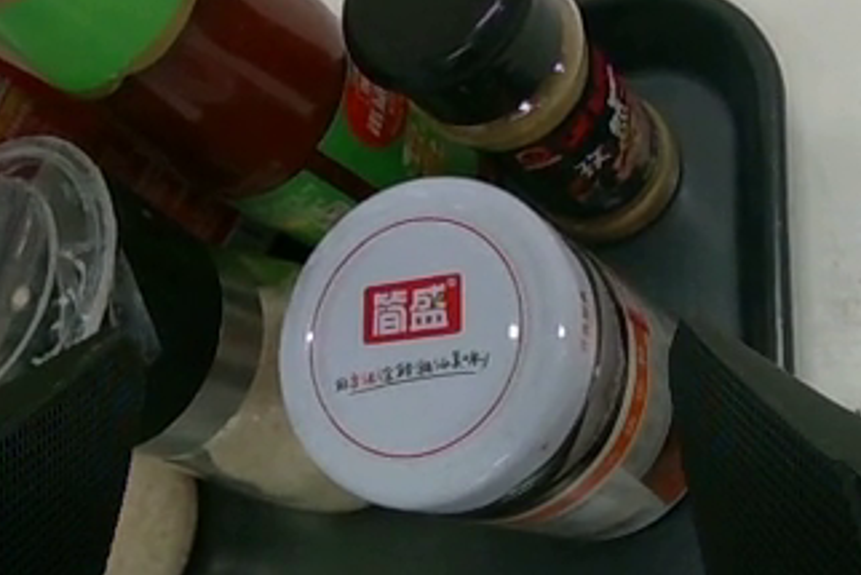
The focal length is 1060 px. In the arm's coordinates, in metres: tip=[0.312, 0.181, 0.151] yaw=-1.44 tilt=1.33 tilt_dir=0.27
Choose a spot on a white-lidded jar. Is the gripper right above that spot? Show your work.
White-lidded jar: pixel (471, 373)
Spot straight below the gripper: (515, 400)
Offset right in the image ~ -0.007 m
Offset up in the image ~ 0.006 m
Image right, in the arm's axes = (cos(yaw), sin(yaw)) = (cos(-1.44), sin(-1.44)) = (0.130, -0.991)
Image up, in the arm's axes = (-sin(yaw), cos(yaw)) = (0.991, 0.130)
Move = offset right * image right + offset up * image up = -0.007 * (0.130, -0.991) + 0.006 * (0.991, 0.130) = (0.005, 0.008) m
Goal = tip + move = (0.312, 0.181) + (0.005, 0.008) = (0.317, 0.189) m
Distance to move = sqrt(0.005**2 + 0.008**2) = 0.009 m
Lined up (within 0.02 m)? 0.009 < 0.02, so yes
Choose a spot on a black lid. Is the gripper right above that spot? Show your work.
Black lid: pixel (453, 25)
Spot straight below the gripper: (515, 400)
Offset right in the image ~ -0.003 m
Offset up in the image ~ 0.070 m
Image right, in the arm's axes = (cos(yaw), sin(yaw)) = (cos(-1.44), sin(-1.44)) = (0.130, -0.991)
Image up, in the arm's axes = (-sin(yaw), cos(yaw)) = (0.991, 0.130)
Move = offset right * image right + offset up * image up = -0.003 * (0.130, -0.991) + 0.070 * (0.991, 0.130) = (0.069, 0.012) m
Goal = tip + move = (0.312, 0.181) + (0.069, 0.012) = (0.381, 0.193) m
Distance to move = sqrt(0.069**2 + 0.012**2) = 0.070 m
Lined up (within 0.02 m)? 0.070 >= 0.02, so no
